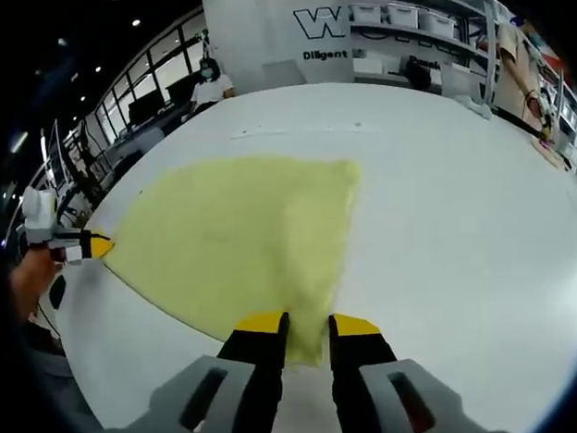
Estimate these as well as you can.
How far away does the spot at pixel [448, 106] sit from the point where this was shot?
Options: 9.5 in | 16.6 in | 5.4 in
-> 16.6 in
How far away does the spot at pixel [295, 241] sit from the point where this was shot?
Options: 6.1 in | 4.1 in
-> 6.1 in
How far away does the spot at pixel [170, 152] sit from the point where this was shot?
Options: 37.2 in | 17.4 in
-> 17.4 in
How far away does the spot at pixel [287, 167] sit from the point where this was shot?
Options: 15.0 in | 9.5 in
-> 9.5 in
